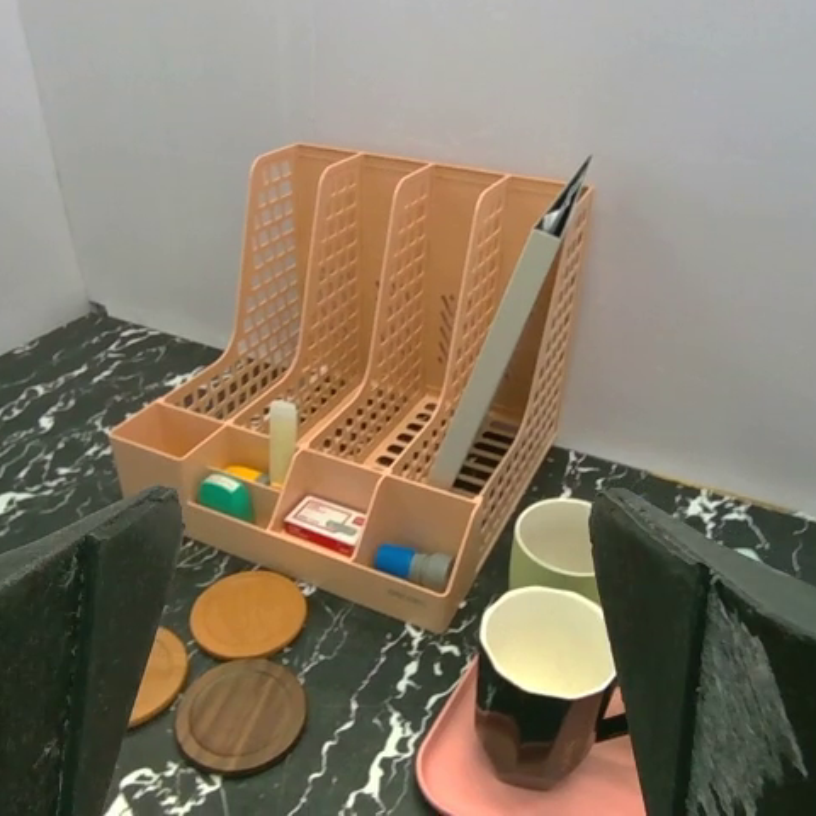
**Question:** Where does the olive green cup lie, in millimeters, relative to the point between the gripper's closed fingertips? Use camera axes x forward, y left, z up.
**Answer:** (396, -105, -90)

